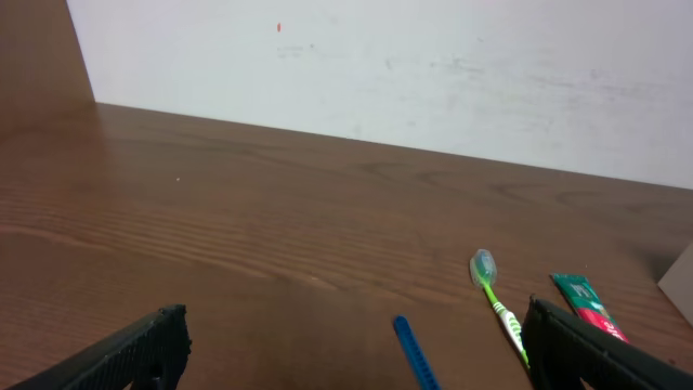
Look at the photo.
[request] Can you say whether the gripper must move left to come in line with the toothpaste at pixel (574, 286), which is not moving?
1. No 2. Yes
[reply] 1
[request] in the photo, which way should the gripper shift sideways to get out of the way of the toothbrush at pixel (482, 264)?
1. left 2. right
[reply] 1
